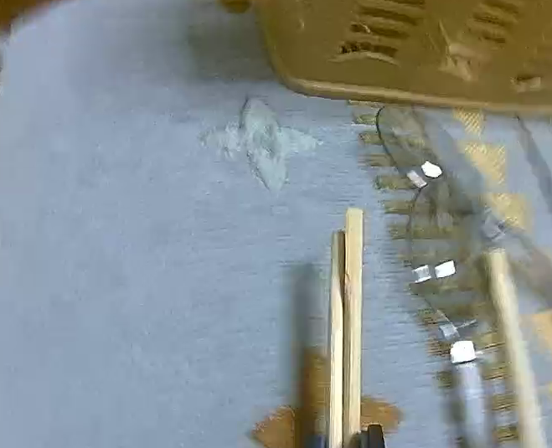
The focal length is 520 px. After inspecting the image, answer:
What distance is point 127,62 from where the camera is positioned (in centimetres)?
19.6

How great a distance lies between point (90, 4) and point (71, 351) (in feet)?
0.530

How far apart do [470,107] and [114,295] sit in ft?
0.569

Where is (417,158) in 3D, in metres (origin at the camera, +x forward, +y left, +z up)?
(0.198, -0.055, 0.027)

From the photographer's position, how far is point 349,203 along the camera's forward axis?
17.8 cm

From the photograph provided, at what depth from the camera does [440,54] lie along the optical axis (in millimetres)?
195

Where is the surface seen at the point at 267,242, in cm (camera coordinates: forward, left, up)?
(16.3, 0.3, -0.6)

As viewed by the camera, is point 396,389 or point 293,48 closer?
point 396,389

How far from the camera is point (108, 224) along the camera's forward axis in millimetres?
156

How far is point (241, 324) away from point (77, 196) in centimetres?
6.8

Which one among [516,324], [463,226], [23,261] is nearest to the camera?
[23,261]

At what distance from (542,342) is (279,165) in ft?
0.375

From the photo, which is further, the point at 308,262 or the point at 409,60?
the point at 409,60

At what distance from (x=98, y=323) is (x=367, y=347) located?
0.261 feet

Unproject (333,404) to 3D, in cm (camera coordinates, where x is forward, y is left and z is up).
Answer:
(12.7, -1.5, -4.6)

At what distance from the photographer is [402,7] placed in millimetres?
174

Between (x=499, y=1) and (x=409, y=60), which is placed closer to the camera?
(x=499, y=1)

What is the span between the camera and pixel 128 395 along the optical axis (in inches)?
5.10

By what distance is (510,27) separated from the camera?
18.4cm

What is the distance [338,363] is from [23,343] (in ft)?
0.293

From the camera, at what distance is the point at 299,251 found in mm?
164

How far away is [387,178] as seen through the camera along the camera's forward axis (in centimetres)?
18.9

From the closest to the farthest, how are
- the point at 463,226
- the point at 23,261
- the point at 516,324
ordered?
1. the point at 23,261
2. the point at 516,324
3. the point at 463,226
